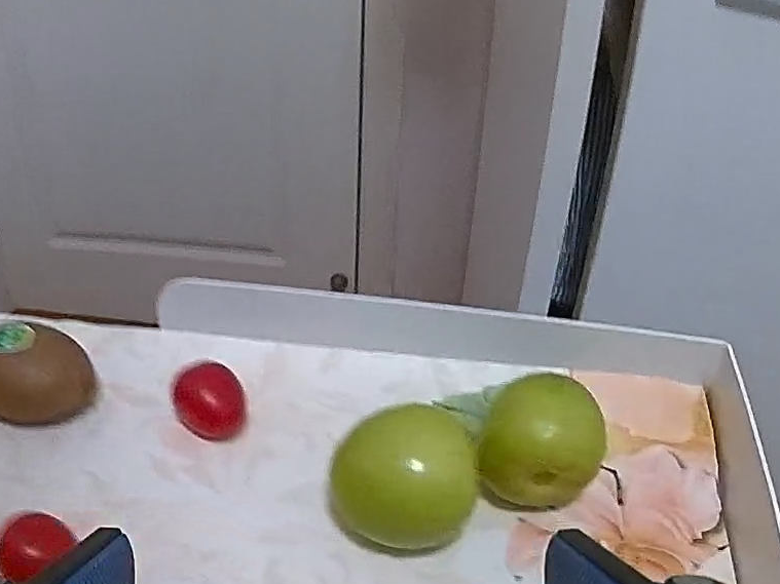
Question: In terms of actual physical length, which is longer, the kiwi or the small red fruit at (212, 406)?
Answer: The kiwi

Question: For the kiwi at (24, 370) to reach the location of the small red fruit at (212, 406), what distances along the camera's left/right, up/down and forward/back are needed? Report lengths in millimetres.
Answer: Right by 82 millimeters / down by 15 millimeters / forward by 3 millimeters

